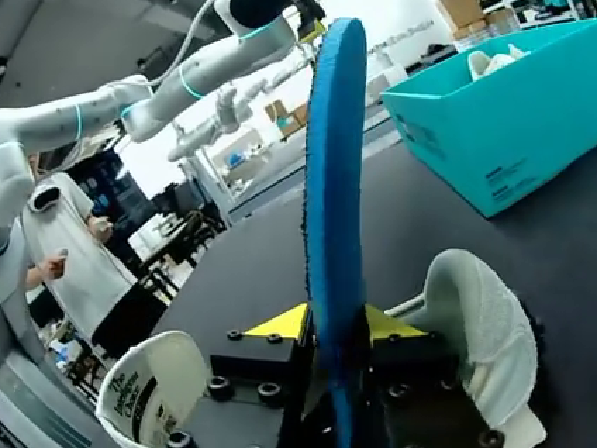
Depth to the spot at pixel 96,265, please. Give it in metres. 0.989
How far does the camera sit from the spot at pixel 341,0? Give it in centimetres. 354.9
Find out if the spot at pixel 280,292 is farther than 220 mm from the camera Yes.
